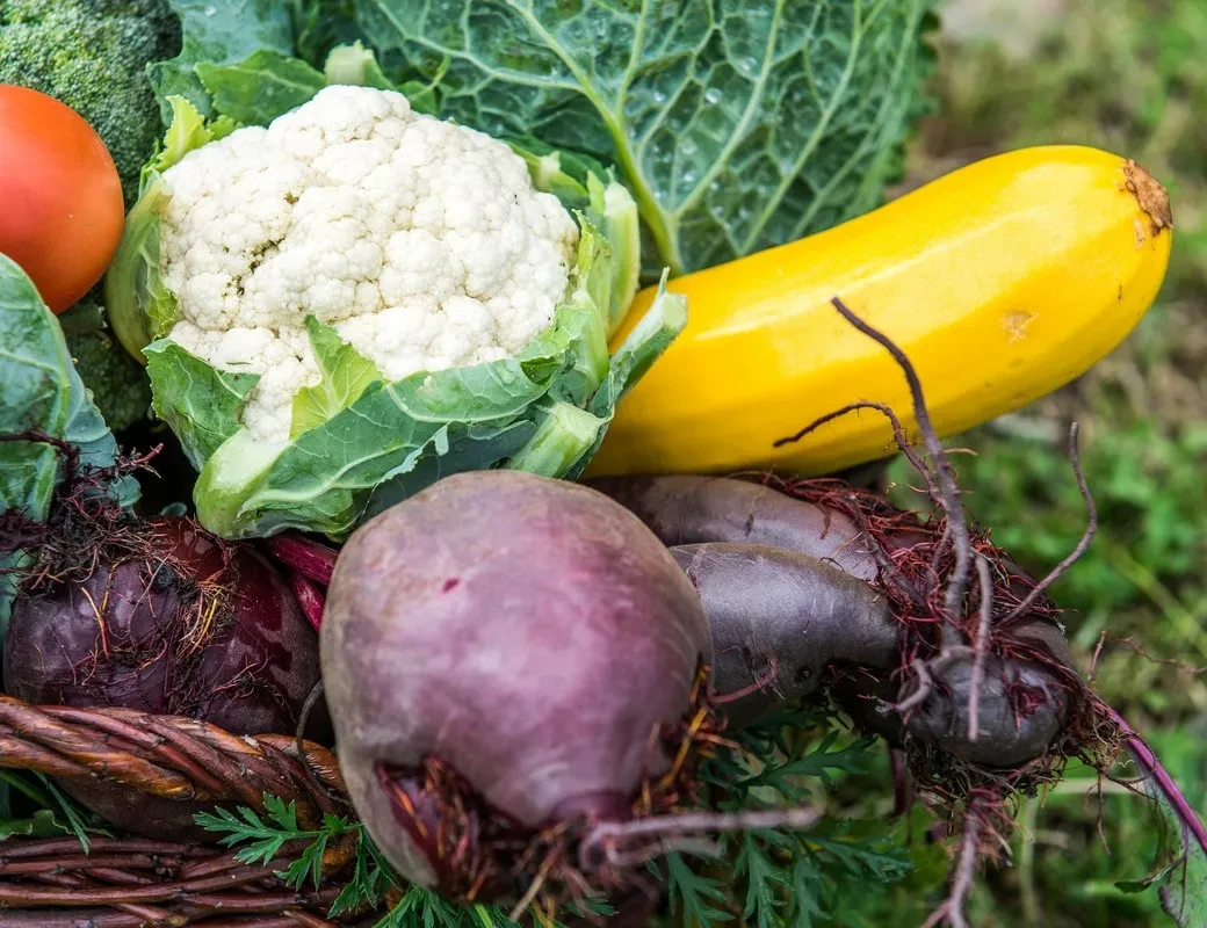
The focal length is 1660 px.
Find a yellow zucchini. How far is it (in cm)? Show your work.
Location: (913, 281)
Edges: (591, 470), (1165, 209)
Size in the image = sqrt((1165 - 591)**2 + (470 - 209)**2) = 631 px
True size ~ 19.4 cm
Distance = focal length * true size / size in the image = 1660 * 19.4 / 631 = 51.0 cm
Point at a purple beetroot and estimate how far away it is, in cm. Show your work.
Location: (506, 678)
Edges: (448, 894), (556, 481)
Size in the image = sqrt((556 - 448)**2 + (894 - 481)**2) = 427 px
True size ~ 10.1 cm
Distance = focal length * true size / size in the image = 1660 * 10.1 / 427 = 39.3 cm
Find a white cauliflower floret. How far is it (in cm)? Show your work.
Location: (359, 245)
Edges: (163, 256), (576, 234)
Size in the image = sqrt((576 - 163)**2 + (256 - 234)**2) = 414 px
True size ~ 11.9 cm
Distance = focal length * true size / size in the image = 1660 * 11.9 / 414 = 47.7 cm
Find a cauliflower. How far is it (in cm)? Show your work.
Location: (375, 304)
Edges: (105, 295), (685, 314)
Size in the image = sqrt((685 - 105)**2 + (314 - 295)**2) = 580 px
True size ~ 16.5 cm
Distance = focal length * true size / size in the image = 1660 * 16.5 / 580 = 47.2 cm
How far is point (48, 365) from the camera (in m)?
0.435
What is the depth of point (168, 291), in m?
0.477
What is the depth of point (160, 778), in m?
0.418
